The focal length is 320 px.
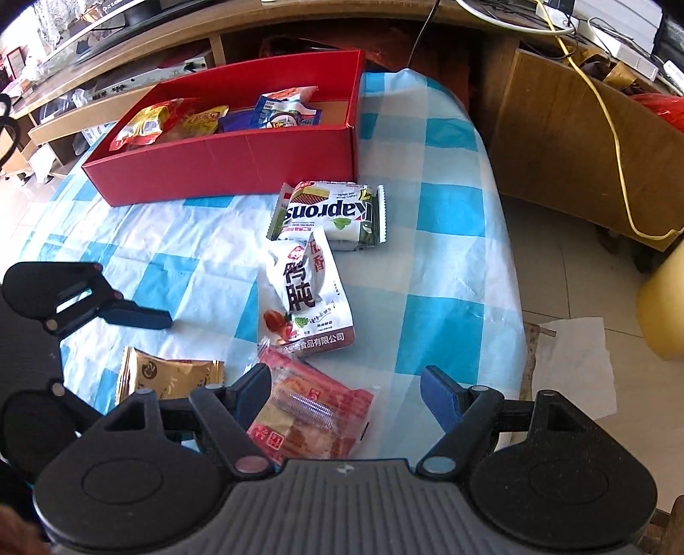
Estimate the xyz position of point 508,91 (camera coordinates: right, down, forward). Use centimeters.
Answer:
(19.7, -24.9, 28.8)

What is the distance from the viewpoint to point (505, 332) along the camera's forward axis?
19.3cm

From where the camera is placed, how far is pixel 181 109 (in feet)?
0.849

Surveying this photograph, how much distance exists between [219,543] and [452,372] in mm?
177

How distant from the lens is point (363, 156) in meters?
0.279

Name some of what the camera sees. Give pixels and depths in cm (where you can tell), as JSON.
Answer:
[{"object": "cardboard box", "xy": [235, 164], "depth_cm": 23.2}, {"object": "gold pack", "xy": [171, 376], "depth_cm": 16.9}, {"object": "yellow cable", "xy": [617, 141]}, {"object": "pink-red pack", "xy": [316, 414]}]

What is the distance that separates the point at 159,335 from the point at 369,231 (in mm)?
174

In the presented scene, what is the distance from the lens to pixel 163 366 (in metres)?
0.169

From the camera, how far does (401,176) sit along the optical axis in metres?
0.264

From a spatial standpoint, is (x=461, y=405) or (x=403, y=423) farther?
(x=403, y=423)

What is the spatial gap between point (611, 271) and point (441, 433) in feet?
2.056

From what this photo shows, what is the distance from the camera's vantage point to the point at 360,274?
0.223m

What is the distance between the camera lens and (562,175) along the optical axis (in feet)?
1.166

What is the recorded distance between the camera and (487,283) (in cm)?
20.9

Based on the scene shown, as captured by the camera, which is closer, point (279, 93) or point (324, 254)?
point (324, 254)

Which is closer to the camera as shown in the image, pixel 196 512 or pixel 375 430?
pixel 196 512

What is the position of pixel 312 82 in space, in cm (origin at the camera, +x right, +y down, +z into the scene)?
(-4.0, -25.7, 31.8)

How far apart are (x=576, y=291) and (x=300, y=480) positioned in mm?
629
